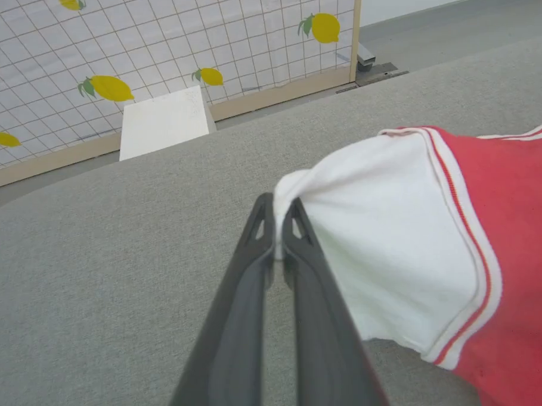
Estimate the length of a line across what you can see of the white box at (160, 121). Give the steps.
Physical size ~ 22.7 cm
Edges: (121, 133), (207, 108)
Size in the image = sqrt((207 - 121)**2 + (133 - 108)**2) = 90 px
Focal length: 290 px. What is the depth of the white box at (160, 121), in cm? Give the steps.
Depth = focal length * physical size / size in the image = 290 * 22.7 / 90 = 73.1 cm
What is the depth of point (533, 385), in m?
0.144
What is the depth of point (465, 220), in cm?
13.6
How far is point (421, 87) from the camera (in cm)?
35.2
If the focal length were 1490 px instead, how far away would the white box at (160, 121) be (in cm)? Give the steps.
Depth = focal length * physical size / size in the image = 1490 * 22.7 / 90 = 375.8 cm
